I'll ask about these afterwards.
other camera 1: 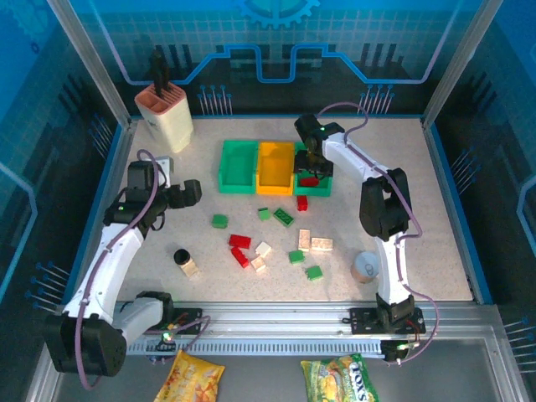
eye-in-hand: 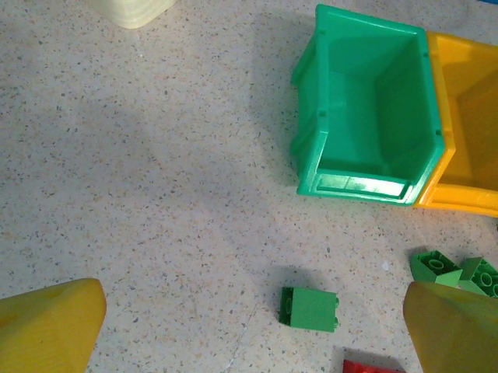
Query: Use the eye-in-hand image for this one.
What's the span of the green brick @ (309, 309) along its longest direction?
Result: Approximately 4.8 centimetres.
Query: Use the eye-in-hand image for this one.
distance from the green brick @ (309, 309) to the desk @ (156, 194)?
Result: Approximately 17.0 centimetres.
